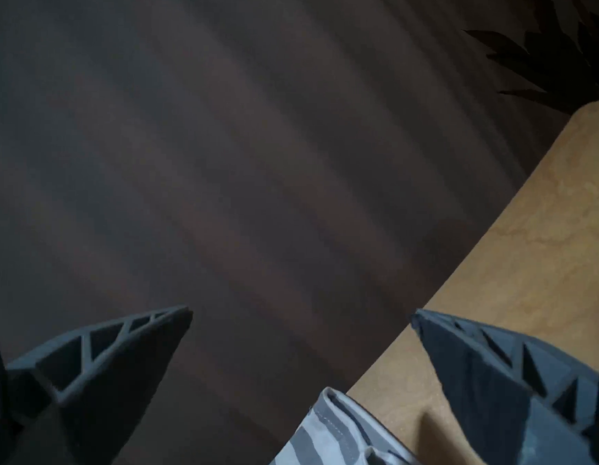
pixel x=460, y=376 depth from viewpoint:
3 in
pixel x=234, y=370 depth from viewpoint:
30 in
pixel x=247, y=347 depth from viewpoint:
30 in
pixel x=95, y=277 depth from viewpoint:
26 in
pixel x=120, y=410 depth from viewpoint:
3 in
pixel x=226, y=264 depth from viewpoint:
28 in
